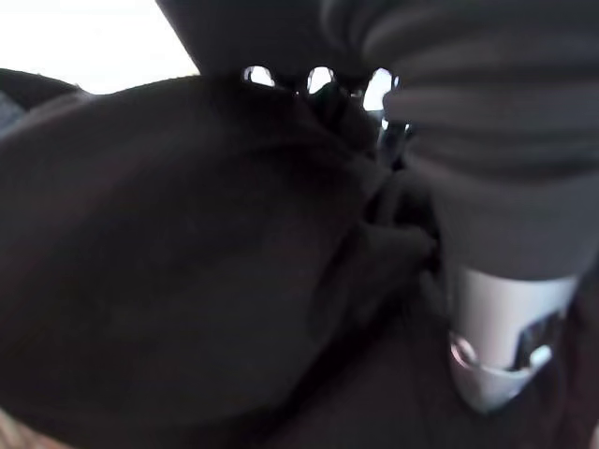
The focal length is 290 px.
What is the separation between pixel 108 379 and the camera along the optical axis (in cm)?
8.3

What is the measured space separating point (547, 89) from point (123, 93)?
109 millimetres

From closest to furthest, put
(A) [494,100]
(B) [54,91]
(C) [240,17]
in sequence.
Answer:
(A) [494,100], (C) [240,17], (B) [54,91]

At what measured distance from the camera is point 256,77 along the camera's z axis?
9.5cm

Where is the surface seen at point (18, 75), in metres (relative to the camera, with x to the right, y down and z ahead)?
(-0.130, -0.075, 0.130)

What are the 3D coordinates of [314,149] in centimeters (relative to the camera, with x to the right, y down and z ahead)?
(0.3, -3.2, 10.3)

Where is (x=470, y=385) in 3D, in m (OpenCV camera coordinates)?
(0.047, 0.042, 0.084)

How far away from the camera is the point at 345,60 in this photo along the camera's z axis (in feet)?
0.222

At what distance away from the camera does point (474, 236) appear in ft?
0.212

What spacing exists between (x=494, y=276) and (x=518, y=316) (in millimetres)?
11

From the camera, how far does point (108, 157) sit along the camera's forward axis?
0.091 meters

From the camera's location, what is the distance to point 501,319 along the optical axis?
0.069 m

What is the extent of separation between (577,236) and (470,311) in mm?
27

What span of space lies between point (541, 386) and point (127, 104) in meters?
0.162

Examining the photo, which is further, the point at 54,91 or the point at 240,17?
the point at 54,91

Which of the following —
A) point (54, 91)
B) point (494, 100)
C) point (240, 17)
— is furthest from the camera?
point (54, 91)

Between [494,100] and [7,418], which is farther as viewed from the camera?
[7,418]

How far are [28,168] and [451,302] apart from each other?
128mm

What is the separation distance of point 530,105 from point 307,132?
69 mm

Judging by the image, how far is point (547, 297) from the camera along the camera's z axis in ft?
0.213

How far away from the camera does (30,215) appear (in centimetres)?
8.6

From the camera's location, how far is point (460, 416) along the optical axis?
0.089 m

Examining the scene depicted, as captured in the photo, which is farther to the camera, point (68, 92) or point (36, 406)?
point (68, 92)
